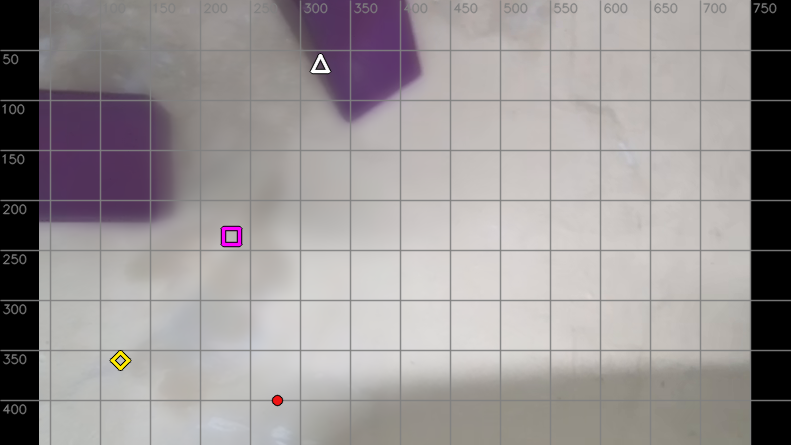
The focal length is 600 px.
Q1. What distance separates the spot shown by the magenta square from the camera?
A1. 0.188 metres

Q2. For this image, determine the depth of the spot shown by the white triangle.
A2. 0.177 metres

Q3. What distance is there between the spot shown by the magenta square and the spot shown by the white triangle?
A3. 0.055 metres

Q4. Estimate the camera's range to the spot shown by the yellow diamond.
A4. 0.182 metres

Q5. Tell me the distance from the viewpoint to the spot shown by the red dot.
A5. 0.191 metres

